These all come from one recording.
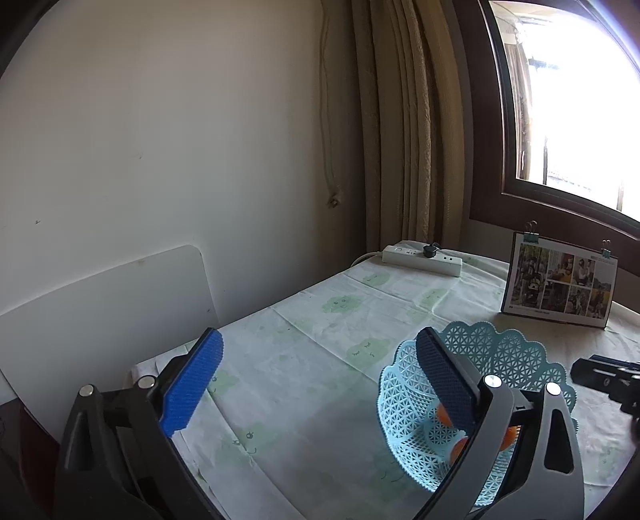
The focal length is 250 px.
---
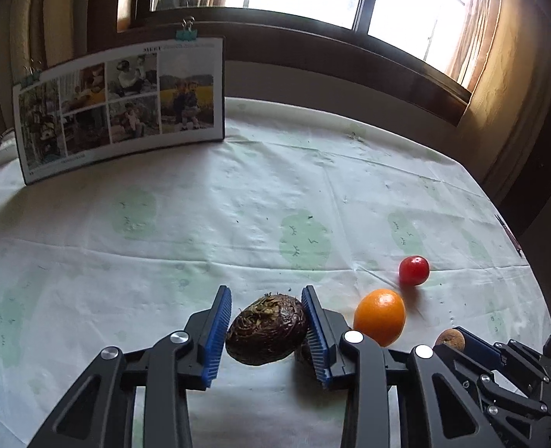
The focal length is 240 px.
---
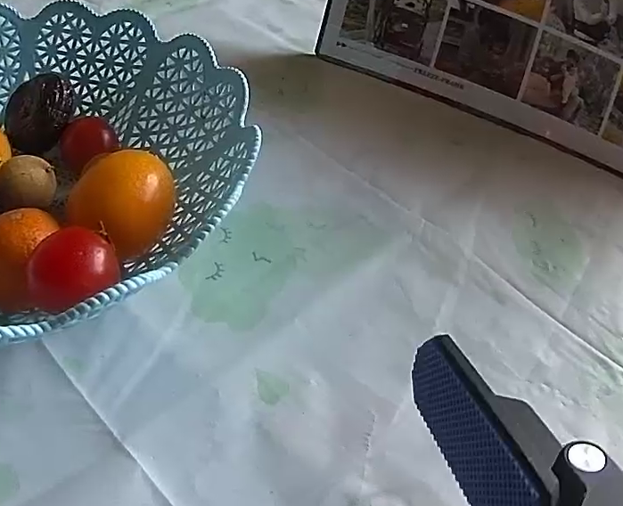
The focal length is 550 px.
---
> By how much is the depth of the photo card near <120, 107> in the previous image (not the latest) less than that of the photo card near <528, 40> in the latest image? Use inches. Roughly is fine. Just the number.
5
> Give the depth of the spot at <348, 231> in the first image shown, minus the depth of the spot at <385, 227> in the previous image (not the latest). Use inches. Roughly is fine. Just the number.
27
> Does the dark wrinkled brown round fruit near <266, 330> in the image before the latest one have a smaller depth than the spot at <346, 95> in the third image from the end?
yes
